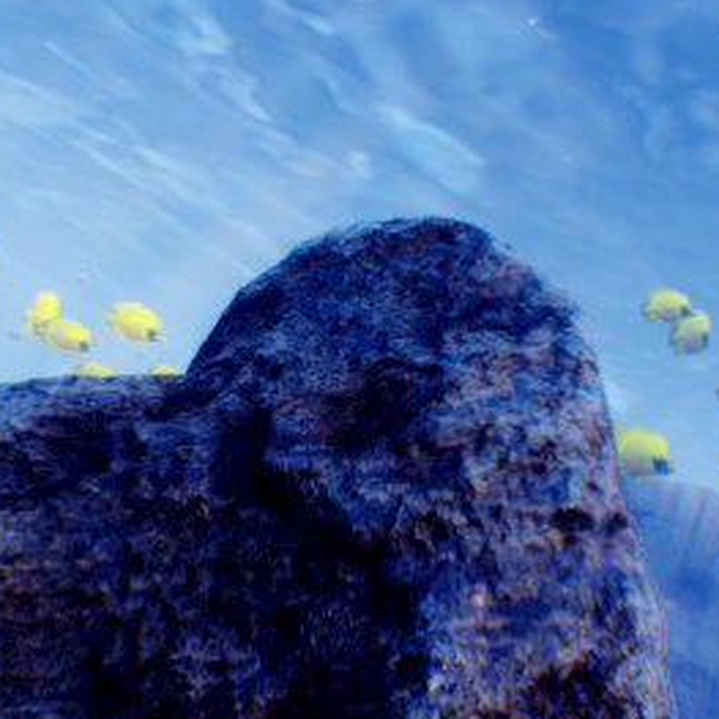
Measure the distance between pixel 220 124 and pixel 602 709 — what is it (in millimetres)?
21527

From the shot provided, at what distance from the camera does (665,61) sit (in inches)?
530

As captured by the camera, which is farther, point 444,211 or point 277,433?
point 444,211

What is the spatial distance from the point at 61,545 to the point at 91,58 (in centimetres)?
2161

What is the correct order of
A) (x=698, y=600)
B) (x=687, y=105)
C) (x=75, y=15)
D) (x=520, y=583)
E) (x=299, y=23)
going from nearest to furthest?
(x=520, y=583), (x=698, y=600), (x=687, y=105), (x=299, y=23), (x=75, y=15)

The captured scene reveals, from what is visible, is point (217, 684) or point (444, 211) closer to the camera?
point (217, 684)

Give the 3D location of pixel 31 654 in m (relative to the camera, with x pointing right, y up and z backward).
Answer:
(-0.65, -0.58, -1.68)

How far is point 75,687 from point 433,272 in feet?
4.53

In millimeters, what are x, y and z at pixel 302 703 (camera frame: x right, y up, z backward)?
(-112, -649, -1636)

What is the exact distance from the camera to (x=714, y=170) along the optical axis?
15.7 meters

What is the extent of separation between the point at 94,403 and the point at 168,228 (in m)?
31.8

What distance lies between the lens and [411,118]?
1799 centimetres

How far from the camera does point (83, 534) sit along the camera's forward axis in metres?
1.80

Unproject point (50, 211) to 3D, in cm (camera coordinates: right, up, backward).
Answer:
(-1352, 639, -3748)

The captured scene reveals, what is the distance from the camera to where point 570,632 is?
1788mm

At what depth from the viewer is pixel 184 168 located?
84.8ft

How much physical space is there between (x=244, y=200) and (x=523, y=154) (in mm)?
11227

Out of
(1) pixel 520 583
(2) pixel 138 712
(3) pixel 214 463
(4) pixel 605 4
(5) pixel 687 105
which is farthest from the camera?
(5) pixel 687 105

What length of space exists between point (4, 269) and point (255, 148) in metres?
41.4

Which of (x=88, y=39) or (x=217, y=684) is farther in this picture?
(x=88, y=39)

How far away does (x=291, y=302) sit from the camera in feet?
7.92

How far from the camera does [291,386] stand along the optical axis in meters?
2.09

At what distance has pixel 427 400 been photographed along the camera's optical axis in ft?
6.67
